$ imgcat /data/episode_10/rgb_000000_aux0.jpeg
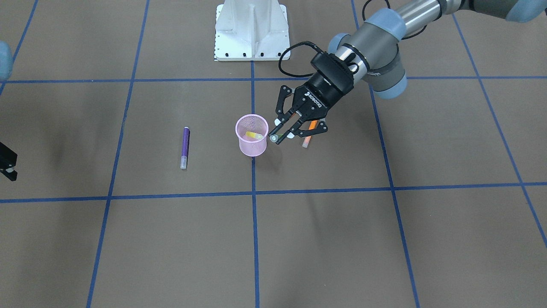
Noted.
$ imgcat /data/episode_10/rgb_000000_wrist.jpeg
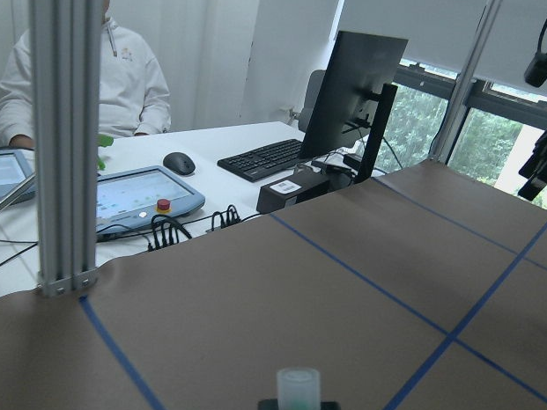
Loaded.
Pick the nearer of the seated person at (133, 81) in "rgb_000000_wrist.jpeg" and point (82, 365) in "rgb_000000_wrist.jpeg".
Point (82, 365) in "rgb_000000_wrist.jpeg".
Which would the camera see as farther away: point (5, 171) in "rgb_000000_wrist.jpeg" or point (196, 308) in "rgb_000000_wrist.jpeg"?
Point (5, 171) in "rgb_000000_wrist.jpeg".
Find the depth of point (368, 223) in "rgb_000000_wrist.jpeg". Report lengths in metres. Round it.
Approximately 0.88 m.
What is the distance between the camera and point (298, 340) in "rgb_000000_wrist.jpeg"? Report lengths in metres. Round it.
Approximately 0.57 m.
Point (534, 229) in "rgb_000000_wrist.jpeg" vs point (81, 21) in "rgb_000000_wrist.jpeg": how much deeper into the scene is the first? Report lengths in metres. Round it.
Approximately 0.60 m.
